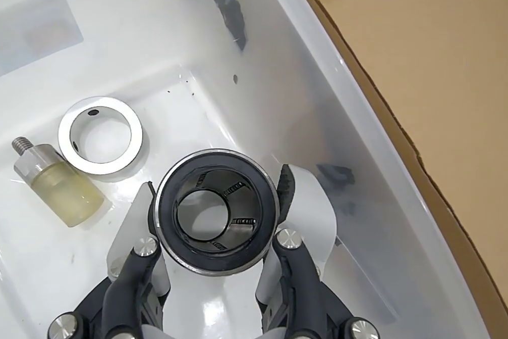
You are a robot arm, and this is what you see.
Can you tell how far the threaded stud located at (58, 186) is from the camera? Its depth is about 5.4 in.
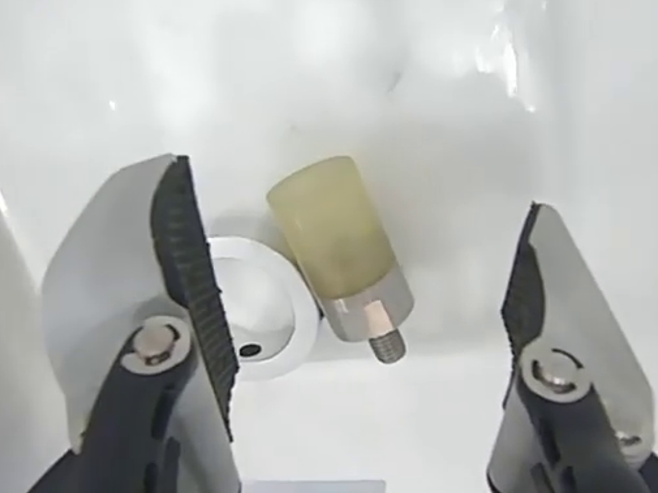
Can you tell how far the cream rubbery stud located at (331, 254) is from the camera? Its depth is about 6.7 in.
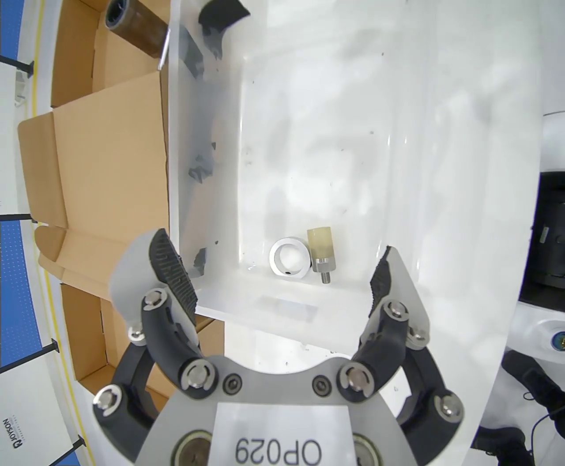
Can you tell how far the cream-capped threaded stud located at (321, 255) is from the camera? Its depth is about 8.6 in.
